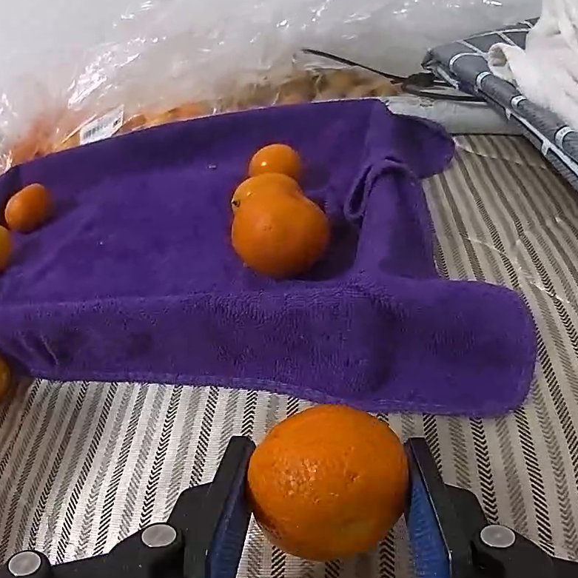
Width of the orange at (x=328, y=476) please.
(a) 2.6 centimeters
(b) 3.7 centimeters
(c) 5.2 centimeters
(b)
Find the depth of the orange at (x=328, y=476).
(a) 15.5 centimeters
(b) 25.6 centimeters
(c) 42.6 centimeters
(d) 9.3 centimeters
(d)
Give me the direct distance from the purple towel at (x=452, y=345) to the orange at (x=328, y=476).
(a) 12.3 centimeters
(b) 3.8 centimeters
(c) 6.9 centimeters
(c)
